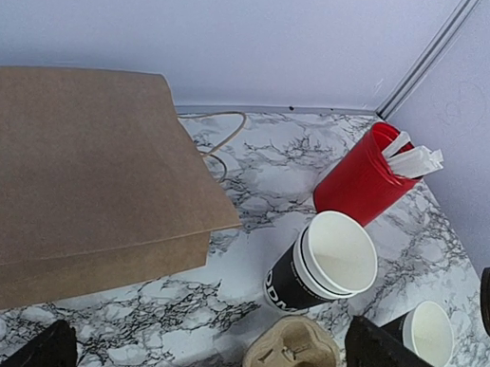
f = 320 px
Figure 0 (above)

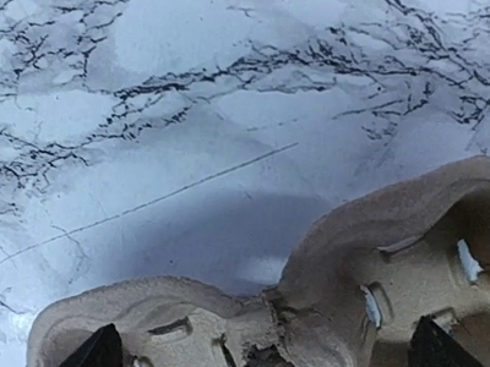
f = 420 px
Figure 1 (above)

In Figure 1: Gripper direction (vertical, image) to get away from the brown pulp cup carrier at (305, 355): up.
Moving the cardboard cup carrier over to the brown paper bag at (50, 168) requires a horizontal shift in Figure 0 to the left.
